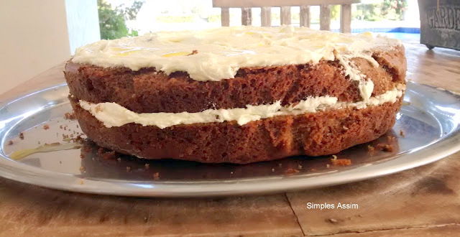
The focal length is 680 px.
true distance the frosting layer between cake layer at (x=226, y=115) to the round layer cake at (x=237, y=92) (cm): 1.9
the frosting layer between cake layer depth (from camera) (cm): 47.5
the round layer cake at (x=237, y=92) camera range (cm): 47.2
